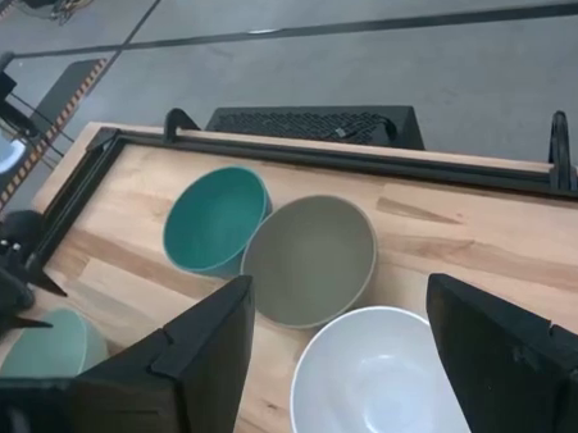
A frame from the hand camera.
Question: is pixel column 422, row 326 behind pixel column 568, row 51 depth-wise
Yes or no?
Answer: No.

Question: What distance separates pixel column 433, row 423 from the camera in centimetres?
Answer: 35.8 centimetres.

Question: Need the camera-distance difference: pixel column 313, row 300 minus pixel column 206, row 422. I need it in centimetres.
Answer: 38.3 centimetres.

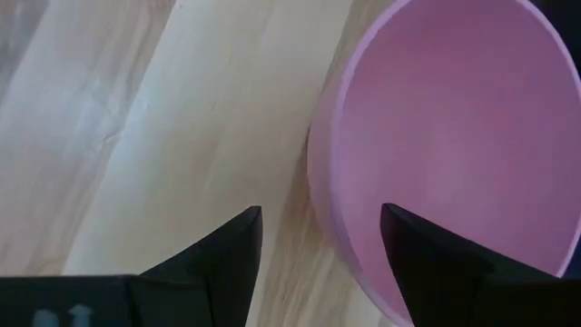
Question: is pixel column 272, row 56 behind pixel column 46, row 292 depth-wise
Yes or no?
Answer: Yes.

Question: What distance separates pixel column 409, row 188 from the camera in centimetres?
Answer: 18.3 centimetres.

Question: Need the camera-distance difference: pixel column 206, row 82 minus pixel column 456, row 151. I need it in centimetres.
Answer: -3.4 centimetres.

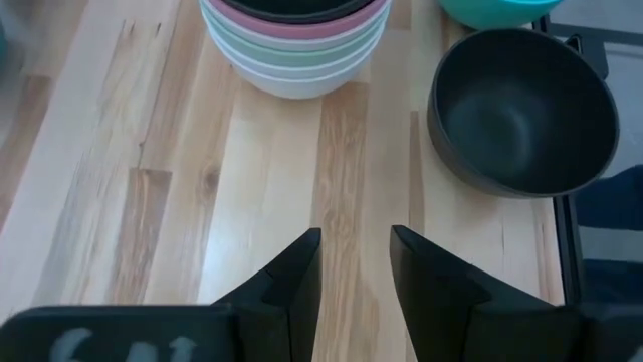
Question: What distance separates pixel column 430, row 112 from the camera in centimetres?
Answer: 26.1 centimetres.

